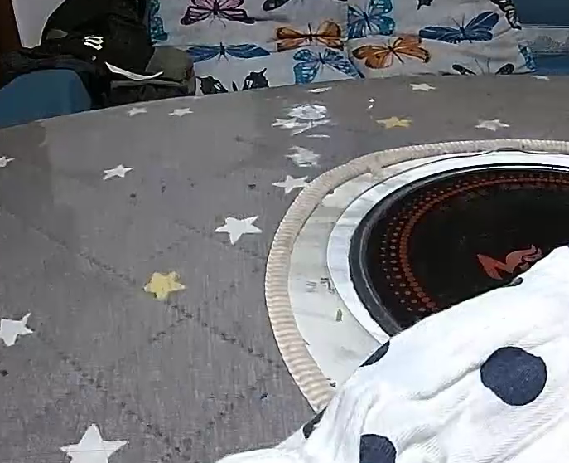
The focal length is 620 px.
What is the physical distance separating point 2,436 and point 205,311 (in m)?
0.104

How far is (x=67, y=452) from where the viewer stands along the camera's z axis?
0.200 m

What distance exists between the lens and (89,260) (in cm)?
32.2

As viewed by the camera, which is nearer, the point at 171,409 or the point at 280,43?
the point at 171,409

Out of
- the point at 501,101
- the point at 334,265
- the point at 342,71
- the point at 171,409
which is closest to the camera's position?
the point at 171,409

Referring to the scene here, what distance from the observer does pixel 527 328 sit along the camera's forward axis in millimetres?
180

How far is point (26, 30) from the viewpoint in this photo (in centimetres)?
202.7

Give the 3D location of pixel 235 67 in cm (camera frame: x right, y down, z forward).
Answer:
(-13.3, -47.1, 173.3)

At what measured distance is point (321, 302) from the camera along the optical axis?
0.892ft

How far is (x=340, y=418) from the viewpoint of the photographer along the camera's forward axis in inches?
5.90

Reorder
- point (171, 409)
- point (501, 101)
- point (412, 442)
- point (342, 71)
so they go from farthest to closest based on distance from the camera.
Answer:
point (342, 71), point (501, 101), point (171, 409), point (412, 442)

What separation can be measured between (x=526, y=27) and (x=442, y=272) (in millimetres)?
1929

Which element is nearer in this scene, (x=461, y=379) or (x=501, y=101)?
(x=461, y=379)

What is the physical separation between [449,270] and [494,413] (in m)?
0.145

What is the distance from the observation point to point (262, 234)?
327mm

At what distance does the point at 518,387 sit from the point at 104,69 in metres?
1.510

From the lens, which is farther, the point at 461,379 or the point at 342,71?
the point at 342,71

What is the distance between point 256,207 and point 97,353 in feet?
0.459

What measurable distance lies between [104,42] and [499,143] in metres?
1.375

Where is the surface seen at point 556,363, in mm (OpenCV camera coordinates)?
(80, 35, 166)

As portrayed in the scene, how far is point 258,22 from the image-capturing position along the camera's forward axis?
1799mm

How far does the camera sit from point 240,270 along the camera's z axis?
299mm

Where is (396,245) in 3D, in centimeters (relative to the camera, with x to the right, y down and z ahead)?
(5.7, 0.6, 31.4)
